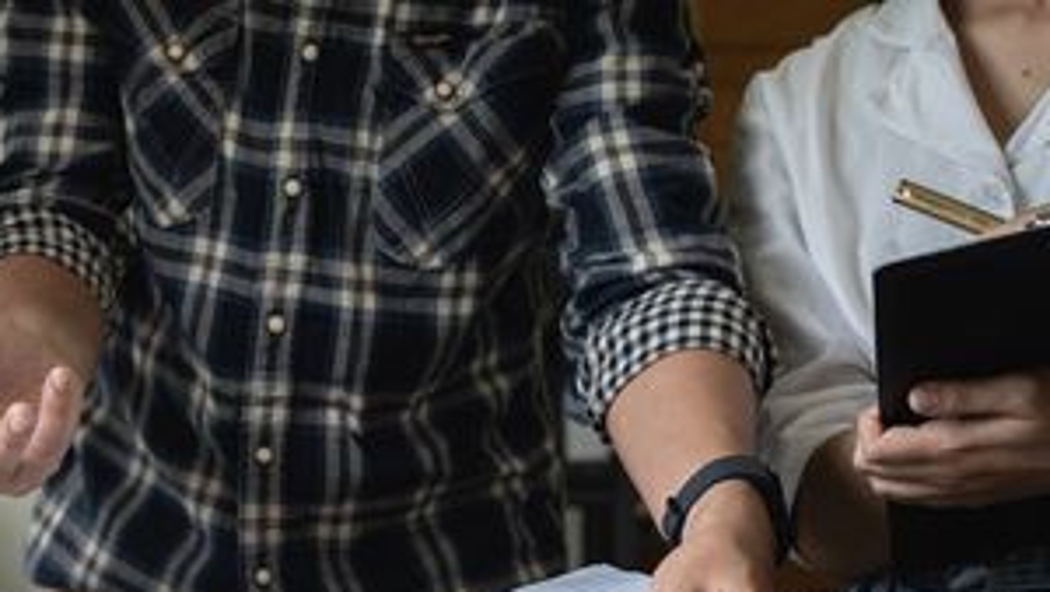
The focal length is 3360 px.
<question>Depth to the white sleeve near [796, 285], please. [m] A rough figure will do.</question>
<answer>2.0 m.</answer>
